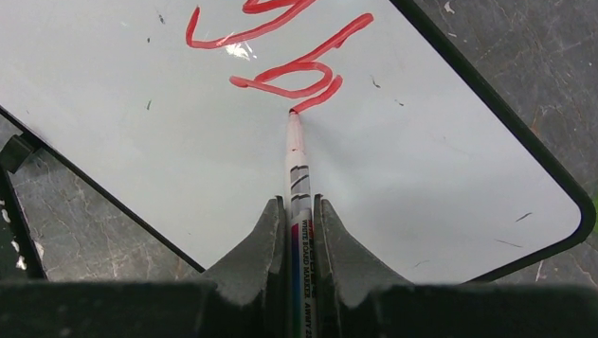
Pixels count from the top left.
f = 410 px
(1) Range to the board located at (97, 122)?
1: 0.230m 2: 0.339m 3: 0.501m
Solution: 1
(2) Work out how far the spot at (189, 191) is from the camera's viewpoint.
1: 0.456m 2: 0.126m 3: 0.869m 4: 0.239m
Solution: 4
(3) From where this photo was taken, how far away is the writing located at (314, 56)?
1: 0.582m 2: 0.318m 3: 1.066m 4: 0.174m
Solution: 4
(4) Along the optical axis, what's the offset from the spot at (466, 133) to the spot at (149, 258)?
1: 0.118m 2: 0.080m
Solution: 1
(5) Under 0.2m from the camera, the pen located at (296, 179)?
1: Yes 2: No
Solution: 1
